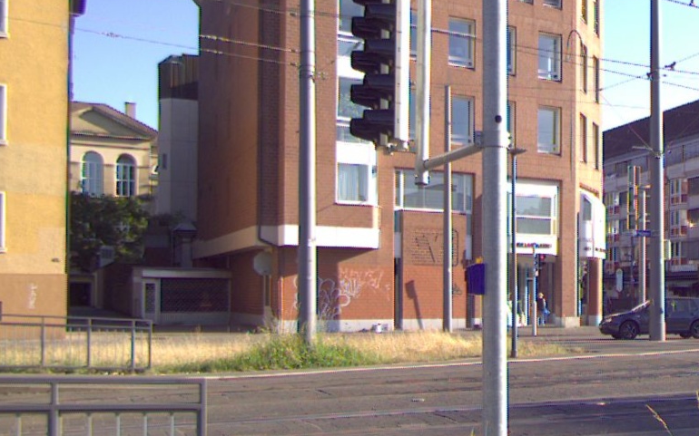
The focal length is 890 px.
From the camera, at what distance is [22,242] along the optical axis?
106 feet

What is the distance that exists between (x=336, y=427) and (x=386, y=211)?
28.4 metres

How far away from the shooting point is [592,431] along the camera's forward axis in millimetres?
8167

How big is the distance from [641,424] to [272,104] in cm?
2913

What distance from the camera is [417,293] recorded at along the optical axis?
37.7m

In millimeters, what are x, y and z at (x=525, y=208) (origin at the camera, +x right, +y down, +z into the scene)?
(7722, -415, 38947)

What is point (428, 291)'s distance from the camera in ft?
124

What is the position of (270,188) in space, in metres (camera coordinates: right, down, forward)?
(-2.89, -1.08, 36.25)

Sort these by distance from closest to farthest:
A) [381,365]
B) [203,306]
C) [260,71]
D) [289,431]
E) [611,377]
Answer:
[289,431], [611,377], [381,365], [260,71], [203,306]

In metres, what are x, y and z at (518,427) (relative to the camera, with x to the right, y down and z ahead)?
(1.65, 1.99, 8.61)

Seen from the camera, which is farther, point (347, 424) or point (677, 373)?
point (677, 373)

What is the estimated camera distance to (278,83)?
3570 cm

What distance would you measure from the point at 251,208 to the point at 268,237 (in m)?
1.28

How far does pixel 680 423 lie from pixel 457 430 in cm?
228

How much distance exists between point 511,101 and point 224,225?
44.7 ft

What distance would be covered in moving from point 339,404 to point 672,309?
21.3 metres

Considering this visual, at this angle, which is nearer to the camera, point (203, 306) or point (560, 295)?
point (560, 295)

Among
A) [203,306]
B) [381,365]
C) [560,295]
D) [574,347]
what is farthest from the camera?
[203,306]

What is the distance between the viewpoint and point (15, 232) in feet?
106

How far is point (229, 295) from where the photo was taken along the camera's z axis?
4471 centimetres

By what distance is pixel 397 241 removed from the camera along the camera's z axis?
37.8 metres

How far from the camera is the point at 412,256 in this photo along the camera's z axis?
37782 mm

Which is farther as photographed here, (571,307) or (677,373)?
(571,307)
